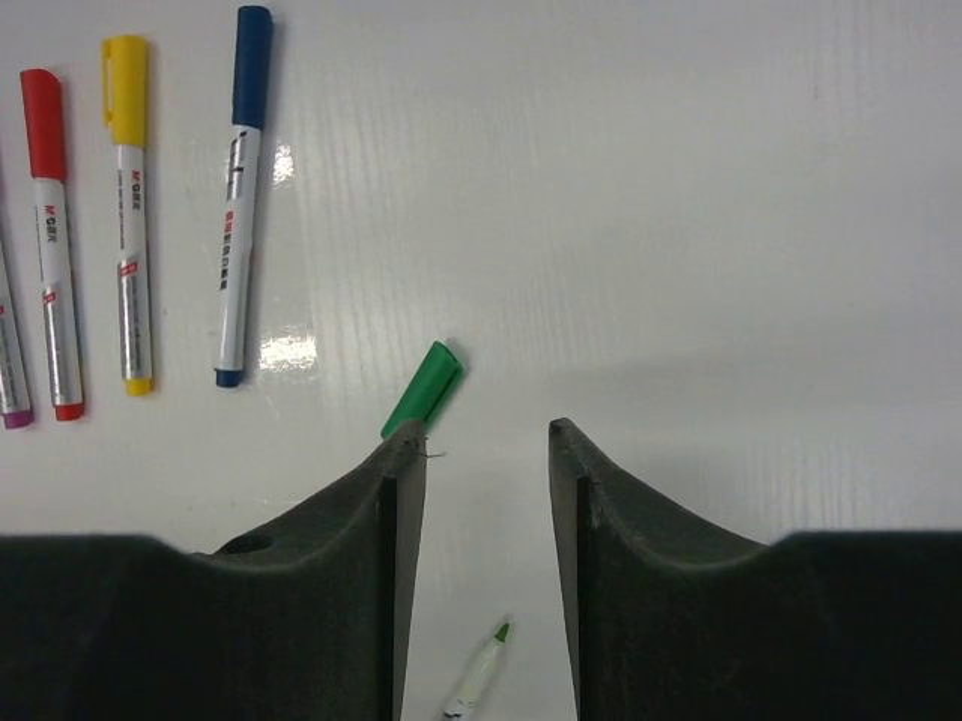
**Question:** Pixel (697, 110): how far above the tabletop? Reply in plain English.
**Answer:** Measured up from the tabletop, pixel (697, 110) is at 0.0 centimetres.

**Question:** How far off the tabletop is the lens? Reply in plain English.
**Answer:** The lens's height over the tabletop is 20.8 centimetres.

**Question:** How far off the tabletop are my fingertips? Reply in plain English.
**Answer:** The tool tip's height over the tabletop is 6.5 centimetres.

